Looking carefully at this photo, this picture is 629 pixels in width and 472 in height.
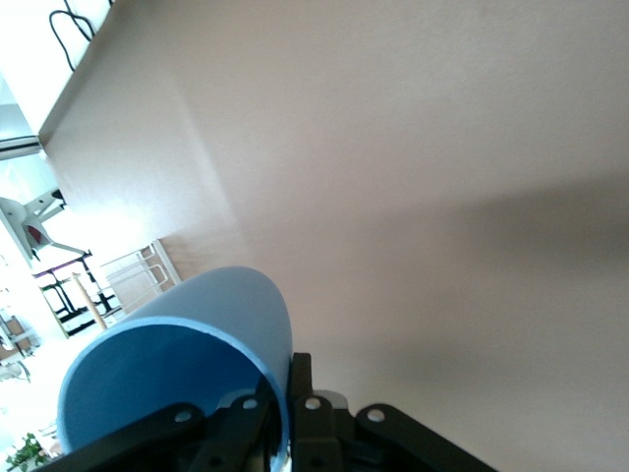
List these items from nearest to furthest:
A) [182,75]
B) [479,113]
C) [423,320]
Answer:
[479,113]
[423,320]
[182,75]

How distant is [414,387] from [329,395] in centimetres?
46.6

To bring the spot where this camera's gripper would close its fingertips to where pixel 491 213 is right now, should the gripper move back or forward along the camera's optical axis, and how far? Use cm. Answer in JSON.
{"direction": "forward", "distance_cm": 22.4}

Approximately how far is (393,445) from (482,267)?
357mm

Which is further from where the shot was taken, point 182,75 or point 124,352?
point 182,75

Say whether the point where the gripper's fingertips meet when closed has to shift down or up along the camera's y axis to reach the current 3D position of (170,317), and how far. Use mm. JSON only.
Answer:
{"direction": "up", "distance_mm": 36}

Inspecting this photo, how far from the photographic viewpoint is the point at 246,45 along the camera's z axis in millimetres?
498

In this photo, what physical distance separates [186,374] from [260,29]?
17.17 inches

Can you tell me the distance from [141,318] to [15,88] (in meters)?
1.29

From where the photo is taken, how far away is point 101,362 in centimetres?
14.5

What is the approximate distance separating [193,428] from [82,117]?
96.9 cm

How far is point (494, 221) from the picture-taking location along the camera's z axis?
38.8 centimetres

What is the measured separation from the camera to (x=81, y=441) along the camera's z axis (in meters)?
0.13

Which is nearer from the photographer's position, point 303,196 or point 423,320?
point 423,320

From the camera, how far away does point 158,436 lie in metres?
0.10

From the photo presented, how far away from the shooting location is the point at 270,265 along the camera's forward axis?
647mm

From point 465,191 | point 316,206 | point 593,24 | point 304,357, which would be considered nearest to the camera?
point 304,357

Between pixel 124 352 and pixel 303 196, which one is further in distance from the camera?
pixel 303 196

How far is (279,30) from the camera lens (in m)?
0.46

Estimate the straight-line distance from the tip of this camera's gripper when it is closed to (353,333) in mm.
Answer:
437

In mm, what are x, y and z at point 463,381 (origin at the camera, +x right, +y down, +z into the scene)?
(190, 186, 491)

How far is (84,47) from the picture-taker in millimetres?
746

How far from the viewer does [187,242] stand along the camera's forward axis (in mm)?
791

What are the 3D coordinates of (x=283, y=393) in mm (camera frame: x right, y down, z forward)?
(-11, 50, 122)

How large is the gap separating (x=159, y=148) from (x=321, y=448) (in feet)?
2.40

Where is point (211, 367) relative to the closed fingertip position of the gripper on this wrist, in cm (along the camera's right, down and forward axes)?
(-4.5, 0.9, 3.6)

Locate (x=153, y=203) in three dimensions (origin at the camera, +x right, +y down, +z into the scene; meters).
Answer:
(-0.350, -0.074, 0.814)
